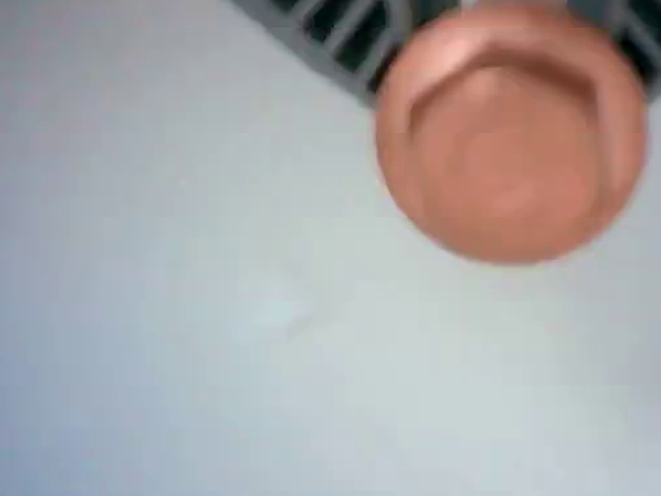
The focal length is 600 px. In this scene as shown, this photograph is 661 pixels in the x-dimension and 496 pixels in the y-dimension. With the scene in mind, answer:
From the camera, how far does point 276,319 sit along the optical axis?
0.16 m

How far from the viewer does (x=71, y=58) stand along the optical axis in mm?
147

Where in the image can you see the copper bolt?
(510, 141)

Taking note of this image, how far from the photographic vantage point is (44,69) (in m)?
0.15

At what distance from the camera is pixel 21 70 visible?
0.495 feet
